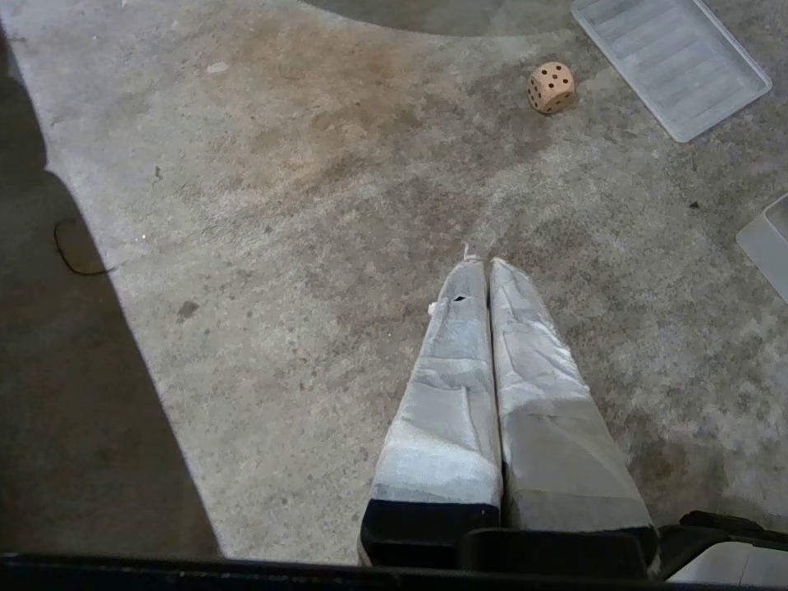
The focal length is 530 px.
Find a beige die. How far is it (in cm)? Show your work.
Pixel: (550, 87)
Edges: (551, 61), (551, 112)
Size in the image = 112 - 61 = 51 px
True size ≈ 6.6 cm
Distance = focal length * true size / size in the image = 530 * 6.6 / 51 = 68.6 cm
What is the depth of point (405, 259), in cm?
68.9
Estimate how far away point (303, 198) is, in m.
0.70
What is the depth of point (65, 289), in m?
0.65
